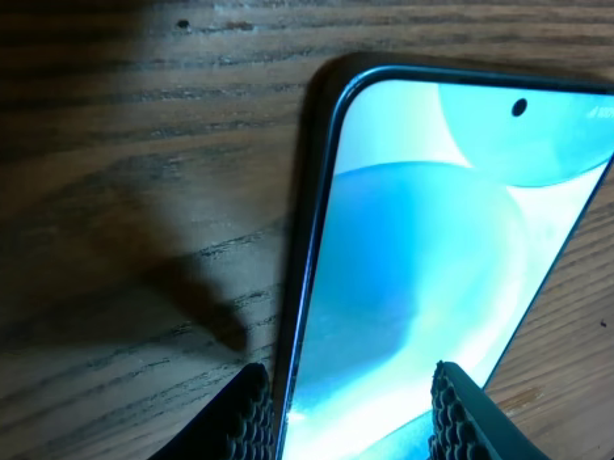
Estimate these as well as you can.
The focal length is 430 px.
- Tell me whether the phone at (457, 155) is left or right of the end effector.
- right
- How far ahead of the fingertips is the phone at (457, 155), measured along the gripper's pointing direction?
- 0.6 centimetres
